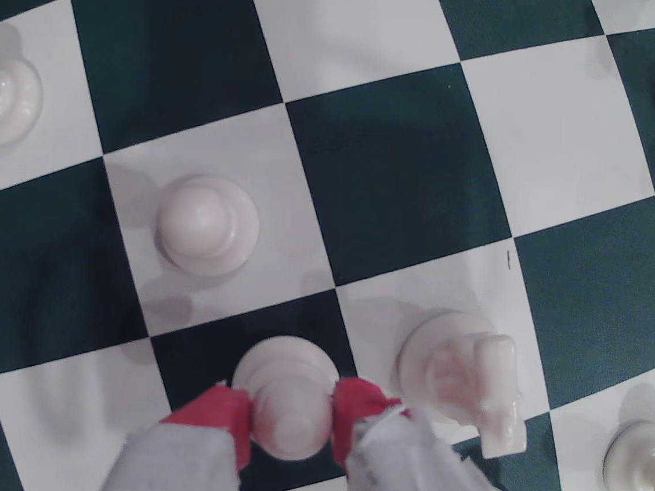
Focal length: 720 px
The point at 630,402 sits 0.140 m from the camera.
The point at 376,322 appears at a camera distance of 0.137 m.
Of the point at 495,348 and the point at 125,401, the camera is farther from the point at 125,401.
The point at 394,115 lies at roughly 0.138 m from the camera.
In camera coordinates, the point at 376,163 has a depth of 0.138 m.
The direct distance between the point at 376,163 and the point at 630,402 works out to 0.076 m.
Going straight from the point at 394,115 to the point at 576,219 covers 0.043 m.
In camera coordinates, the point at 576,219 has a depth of 0.140 m.
